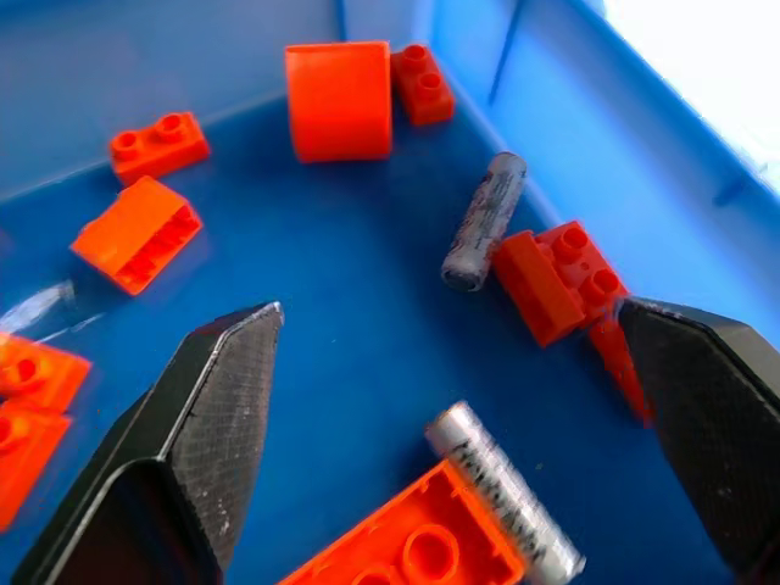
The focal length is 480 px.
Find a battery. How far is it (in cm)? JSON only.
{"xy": [478, 238], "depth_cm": 16.0}
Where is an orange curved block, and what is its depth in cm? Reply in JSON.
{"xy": [432, 535], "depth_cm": 11.7}
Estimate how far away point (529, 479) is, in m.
0.136
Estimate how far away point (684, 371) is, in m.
0.077
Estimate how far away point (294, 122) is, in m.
0.174
